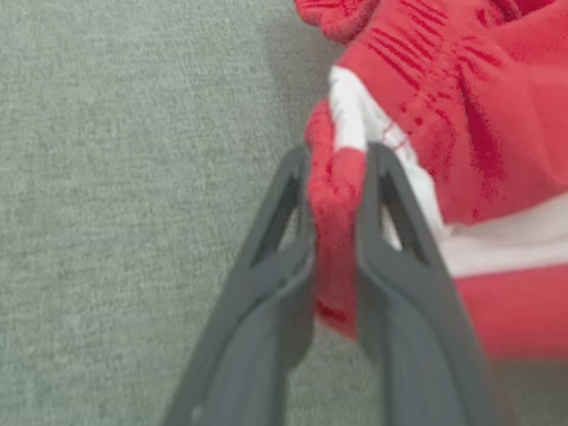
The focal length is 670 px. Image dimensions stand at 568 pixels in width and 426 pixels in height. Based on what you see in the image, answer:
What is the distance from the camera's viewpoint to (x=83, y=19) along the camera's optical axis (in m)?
0.234

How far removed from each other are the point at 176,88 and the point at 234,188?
0.045 metres

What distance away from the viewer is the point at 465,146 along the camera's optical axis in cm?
13.3

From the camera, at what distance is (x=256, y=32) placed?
239mm

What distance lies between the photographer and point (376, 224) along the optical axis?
0.089m

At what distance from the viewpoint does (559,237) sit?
13.5 cm

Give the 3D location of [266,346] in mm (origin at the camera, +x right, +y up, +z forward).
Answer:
(-2, -15, 75)

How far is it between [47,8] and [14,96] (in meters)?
0.049

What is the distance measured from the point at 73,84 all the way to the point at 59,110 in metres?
0.012

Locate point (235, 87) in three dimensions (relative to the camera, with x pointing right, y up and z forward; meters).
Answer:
(-0.016, 0.042, 0.219)

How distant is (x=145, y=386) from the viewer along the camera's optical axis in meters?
0.157

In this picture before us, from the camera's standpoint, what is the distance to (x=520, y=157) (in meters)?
0.131

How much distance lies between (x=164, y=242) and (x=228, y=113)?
2.06 inches

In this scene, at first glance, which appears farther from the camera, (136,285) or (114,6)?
(114,6)

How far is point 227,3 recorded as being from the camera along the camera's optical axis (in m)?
0.250

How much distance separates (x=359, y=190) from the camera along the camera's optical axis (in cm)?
9.6

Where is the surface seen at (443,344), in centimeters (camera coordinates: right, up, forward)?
(1.7, -1.4, 7.3)

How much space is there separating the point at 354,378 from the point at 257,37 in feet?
0.422

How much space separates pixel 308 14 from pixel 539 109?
0.088 metres
